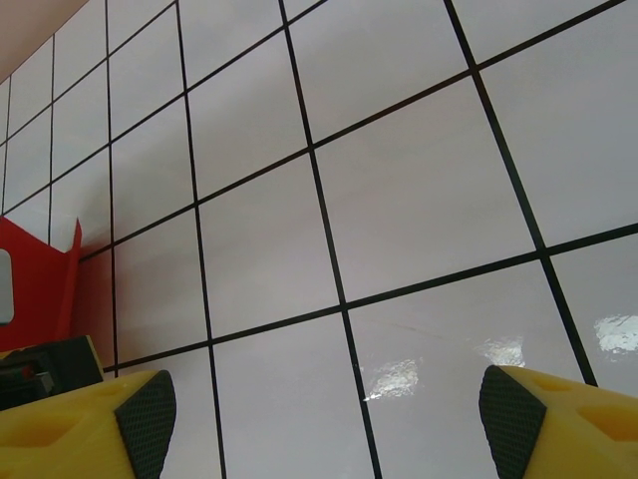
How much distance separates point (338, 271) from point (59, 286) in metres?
0.254

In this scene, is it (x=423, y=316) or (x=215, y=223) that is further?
(x=215, y=223)

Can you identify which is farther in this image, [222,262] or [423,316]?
[222,262]

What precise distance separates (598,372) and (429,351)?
0.067m

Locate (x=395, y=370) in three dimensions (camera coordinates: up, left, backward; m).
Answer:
(-0.063, -0.038, -0.195)

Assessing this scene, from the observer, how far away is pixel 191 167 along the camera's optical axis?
298mm

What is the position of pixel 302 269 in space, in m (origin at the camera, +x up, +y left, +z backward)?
(-0.015, 0.009, -0.232)

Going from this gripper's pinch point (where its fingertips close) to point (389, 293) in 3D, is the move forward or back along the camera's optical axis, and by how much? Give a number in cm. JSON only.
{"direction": "forward", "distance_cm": 11.1}

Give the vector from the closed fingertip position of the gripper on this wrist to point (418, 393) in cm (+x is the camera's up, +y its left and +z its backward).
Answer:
(-3.7, -4.6, -9.5)

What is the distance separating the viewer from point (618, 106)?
168mm

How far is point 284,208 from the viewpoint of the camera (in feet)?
0.811

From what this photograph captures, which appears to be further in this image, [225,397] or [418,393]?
[225,397]

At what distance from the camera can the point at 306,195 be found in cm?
24.1

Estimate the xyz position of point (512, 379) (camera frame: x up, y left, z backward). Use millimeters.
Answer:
(-28, -39, -79)

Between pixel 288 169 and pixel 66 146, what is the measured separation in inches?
11.31

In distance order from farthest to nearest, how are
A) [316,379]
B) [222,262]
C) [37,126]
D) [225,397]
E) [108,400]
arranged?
[37,126]
[222,262]
[225,397]
[316,379]
[108,400]

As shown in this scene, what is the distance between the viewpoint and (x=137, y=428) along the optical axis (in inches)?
3.02

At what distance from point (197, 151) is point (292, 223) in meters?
0.110

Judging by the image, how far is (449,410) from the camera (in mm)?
180

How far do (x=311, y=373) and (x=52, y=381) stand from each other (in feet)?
0.442

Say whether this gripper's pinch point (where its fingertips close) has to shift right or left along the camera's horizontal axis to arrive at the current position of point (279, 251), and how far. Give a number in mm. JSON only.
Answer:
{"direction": "left", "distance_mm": 26}

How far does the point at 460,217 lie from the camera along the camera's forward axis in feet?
0.633

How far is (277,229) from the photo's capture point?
247 mm

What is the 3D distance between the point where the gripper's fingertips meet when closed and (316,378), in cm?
12.9

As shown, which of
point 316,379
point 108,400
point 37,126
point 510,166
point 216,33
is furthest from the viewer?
point 37,126

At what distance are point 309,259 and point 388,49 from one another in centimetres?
13.2

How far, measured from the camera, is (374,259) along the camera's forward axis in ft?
0.693
